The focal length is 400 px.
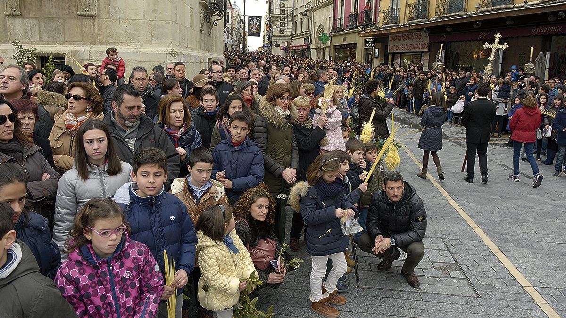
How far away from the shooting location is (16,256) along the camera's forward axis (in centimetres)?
199

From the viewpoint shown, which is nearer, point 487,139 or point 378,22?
point 487,139

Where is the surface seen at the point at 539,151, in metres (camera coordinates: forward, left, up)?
(11.37, -7.32, 0.22)

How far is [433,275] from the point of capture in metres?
4.90

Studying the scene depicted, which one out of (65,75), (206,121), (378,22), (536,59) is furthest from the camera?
(378,22)

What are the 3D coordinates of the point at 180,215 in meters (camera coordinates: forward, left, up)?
(3.06, 0.79, -0.43)

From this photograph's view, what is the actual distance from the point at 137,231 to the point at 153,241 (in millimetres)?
140

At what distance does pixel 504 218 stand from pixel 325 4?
157 ft

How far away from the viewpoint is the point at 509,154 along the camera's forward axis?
11828 mm

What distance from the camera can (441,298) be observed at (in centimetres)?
439

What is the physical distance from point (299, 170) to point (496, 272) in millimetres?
2830

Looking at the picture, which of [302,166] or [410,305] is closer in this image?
[410,305]

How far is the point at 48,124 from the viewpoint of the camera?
14.3 ft

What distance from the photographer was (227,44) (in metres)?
70.2

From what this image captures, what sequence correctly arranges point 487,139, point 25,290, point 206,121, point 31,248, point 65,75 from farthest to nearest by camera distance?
point 487,139 → point 65,75 → point 206,121 → point 31,248 → point 25,290

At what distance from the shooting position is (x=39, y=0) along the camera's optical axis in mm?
9820

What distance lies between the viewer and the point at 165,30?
1041cm

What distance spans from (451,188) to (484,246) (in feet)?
9.60

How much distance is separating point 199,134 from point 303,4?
6587cm

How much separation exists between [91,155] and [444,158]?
398 inches

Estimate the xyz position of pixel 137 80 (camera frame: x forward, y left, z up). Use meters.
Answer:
(6.22, 2.27, 1.22)

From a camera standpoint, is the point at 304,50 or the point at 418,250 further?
the point at 304,50

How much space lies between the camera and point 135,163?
3.02 m
